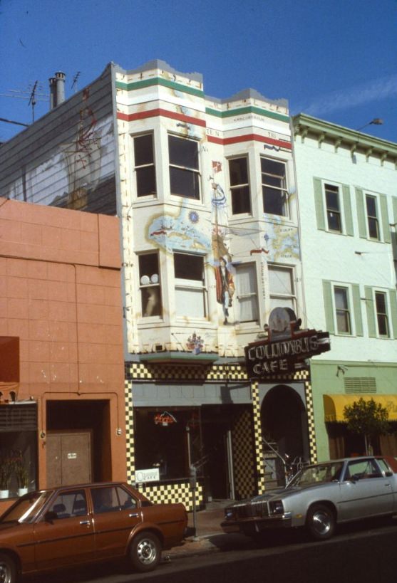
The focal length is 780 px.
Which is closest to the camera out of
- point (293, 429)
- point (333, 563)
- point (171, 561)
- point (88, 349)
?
point (333, 563)

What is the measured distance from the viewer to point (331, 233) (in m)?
25.0

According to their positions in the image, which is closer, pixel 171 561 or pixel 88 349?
pixel 171 561

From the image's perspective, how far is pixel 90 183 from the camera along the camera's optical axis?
846 inches

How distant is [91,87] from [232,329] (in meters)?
7.78

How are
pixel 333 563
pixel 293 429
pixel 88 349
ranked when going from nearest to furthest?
pixel 333 563
pixel 88 349
pixel 293 429

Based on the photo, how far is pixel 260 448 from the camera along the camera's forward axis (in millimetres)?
21547

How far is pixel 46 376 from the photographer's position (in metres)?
18.0

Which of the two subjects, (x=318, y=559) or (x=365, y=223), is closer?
(x=318, y=559)

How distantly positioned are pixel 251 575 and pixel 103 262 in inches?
398

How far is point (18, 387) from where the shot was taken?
56.6 ft

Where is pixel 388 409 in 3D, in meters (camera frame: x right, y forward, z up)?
(5.95, 24.52, -3.70)

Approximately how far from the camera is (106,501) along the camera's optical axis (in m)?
12.9

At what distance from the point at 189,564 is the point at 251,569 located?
75.8 inches

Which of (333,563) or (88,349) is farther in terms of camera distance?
(88,349)

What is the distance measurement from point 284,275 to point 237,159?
11.9ft

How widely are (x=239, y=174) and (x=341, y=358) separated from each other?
6.59m

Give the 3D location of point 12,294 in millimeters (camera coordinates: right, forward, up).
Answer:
(-4229, 17828, -65)

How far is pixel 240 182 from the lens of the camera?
74.3ft

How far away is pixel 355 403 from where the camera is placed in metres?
23.2

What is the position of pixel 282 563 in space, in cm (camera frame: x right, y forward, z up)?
(128, 1196, -415)

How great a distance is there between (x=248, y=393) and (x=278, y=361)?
1.90m

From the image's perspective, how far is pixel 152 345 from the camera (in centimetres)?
1970
